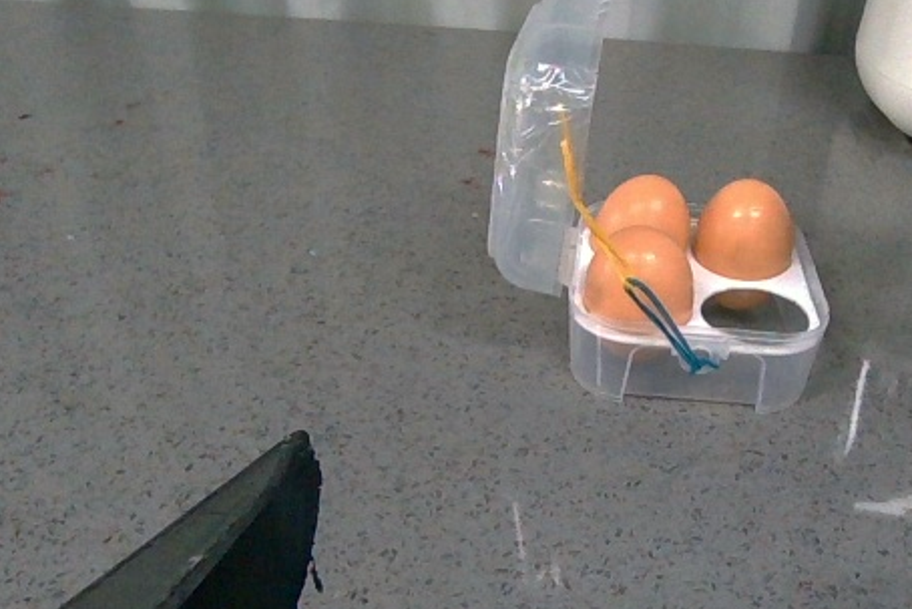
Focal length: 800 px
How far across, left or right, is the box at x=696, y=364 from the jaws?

right by 3.5 cm

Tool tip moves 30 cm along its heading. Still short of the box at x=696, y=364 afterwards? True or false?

false

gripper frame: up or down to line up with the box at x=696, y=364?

down

